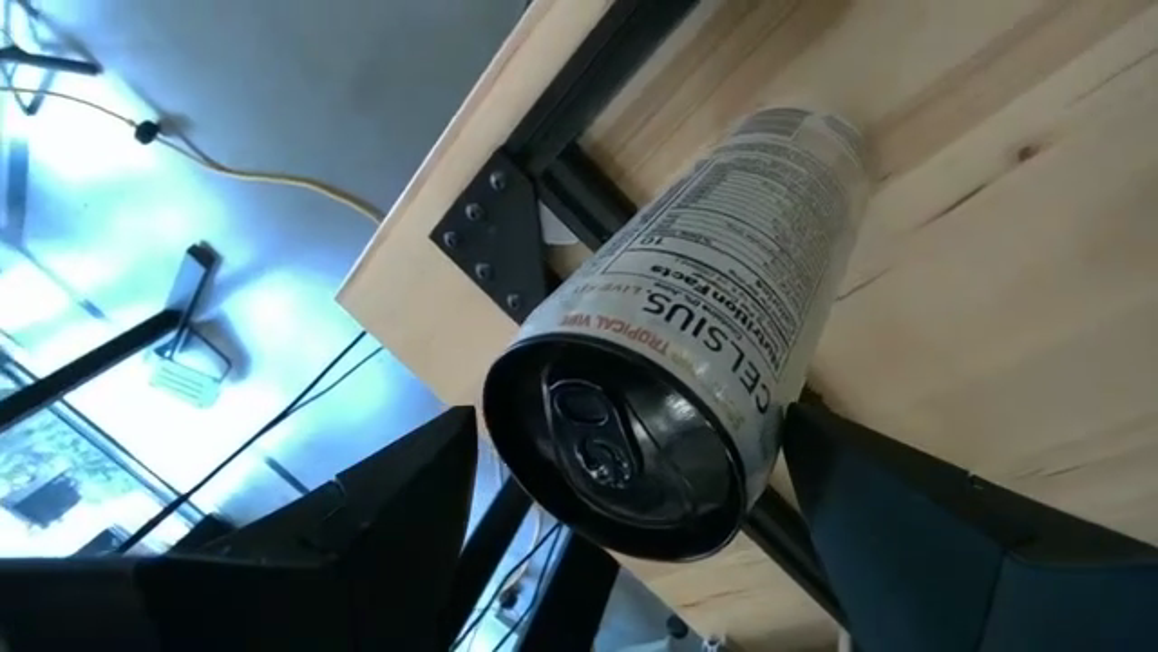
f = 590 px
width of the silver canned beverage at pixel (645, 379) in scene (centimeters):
4.8
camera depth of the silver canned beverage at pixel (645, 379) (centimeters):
9.4
